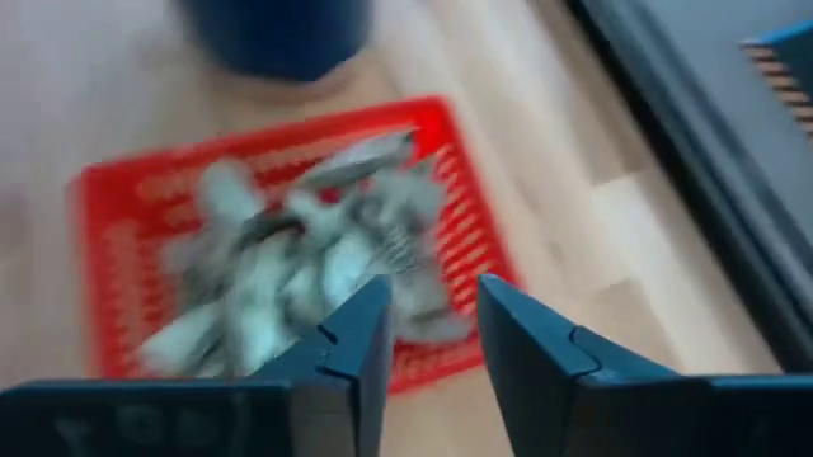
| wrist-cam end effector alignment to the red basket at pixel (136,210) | Left by 12.4 centimetres, up by 0.1 centimetres. |
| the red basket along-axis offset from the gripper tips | 7.0 centimetres. |
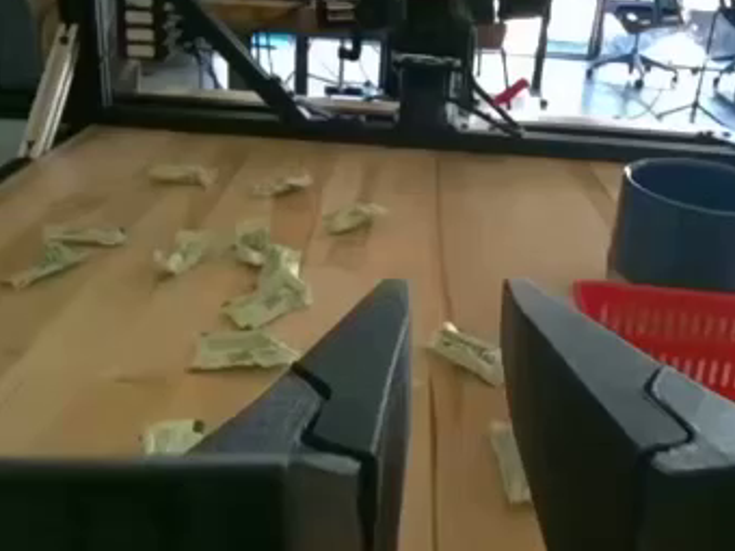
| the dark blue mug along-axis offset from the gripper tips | 28.6 centimetres. |
